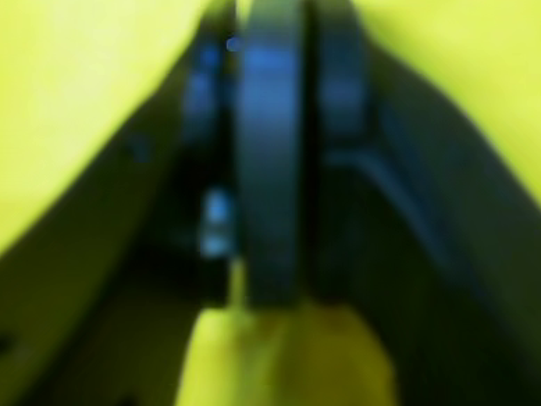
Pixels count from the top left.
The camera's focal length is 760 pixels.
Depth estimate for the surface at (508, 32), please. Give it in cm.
Around 12.8 cm.
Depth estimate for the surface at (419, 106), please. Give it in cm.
Around 8.8 cm.
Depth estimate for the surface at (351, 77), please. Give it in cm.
Around 8.9 cm.
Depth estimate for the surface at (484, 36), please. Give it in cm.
Around 12.9 cm.
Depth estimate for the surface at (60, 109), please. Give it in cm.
Around 14.1 cm.
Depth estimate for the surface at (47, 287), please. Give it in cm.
Around 6.8 cm.
